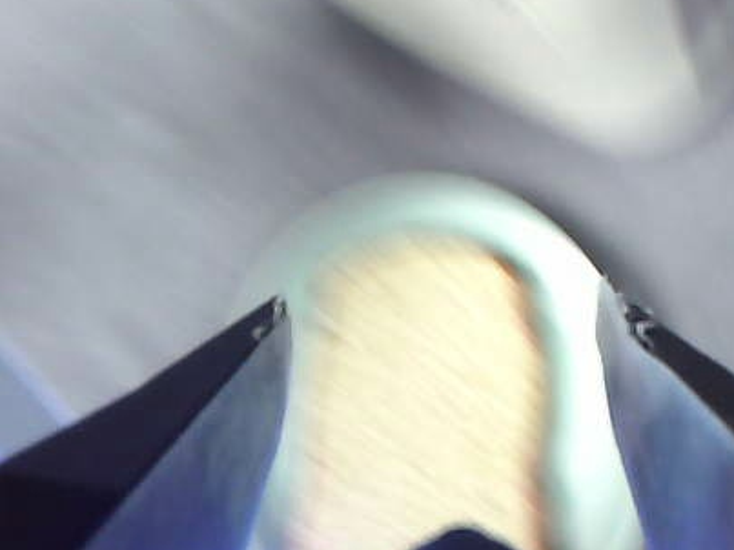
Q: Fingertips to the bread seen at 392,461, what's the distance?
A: Around 1.8 in, I'd say.
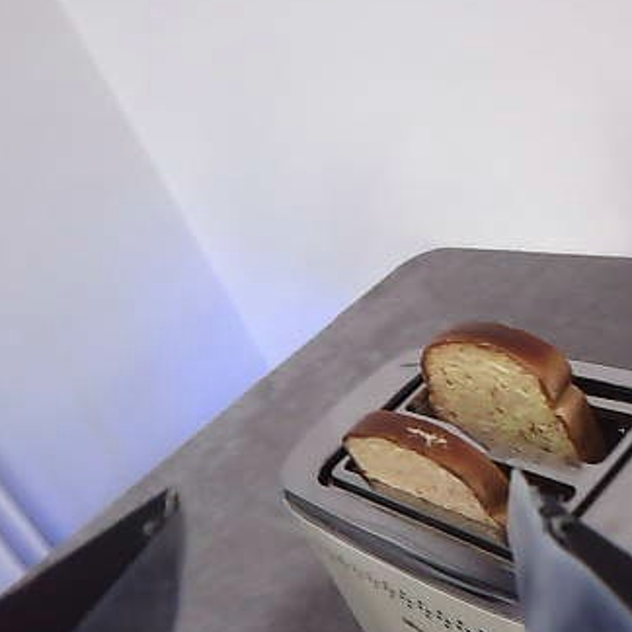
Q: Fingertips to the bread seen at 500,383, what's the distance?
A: Around 13.5 in, I'd say.
